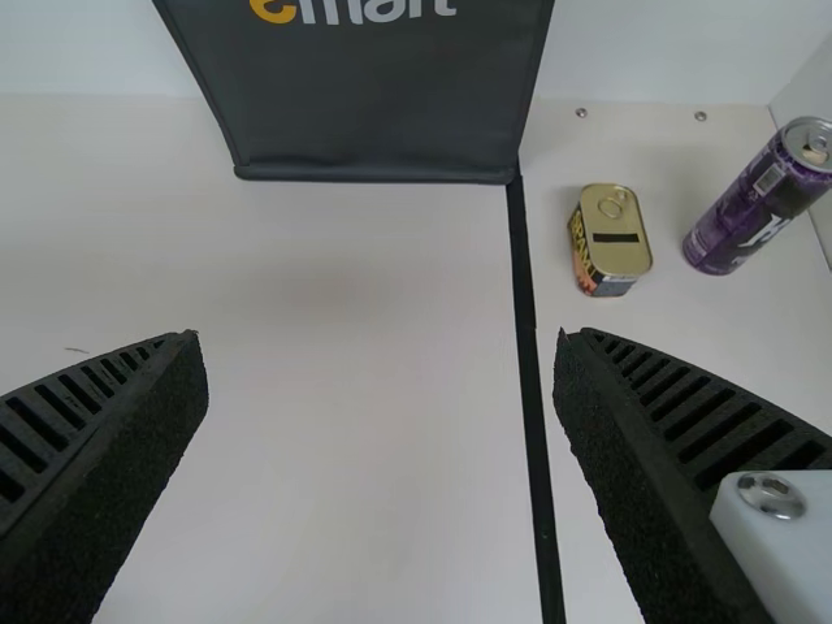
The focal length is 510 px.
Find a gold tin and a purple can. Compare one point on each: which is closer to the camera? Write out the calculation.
Gold tin: pixel (611, 247), depth ≈ 45.6 cm
Purple can: pixel (787, 178), depth ≈ 38.0 cm
Depths: 38.0 < 45.6
Closer: purple can
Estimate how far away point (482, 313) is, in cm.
47.9
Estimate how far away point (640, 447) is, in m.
0.076
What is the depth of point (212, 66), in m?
0.416
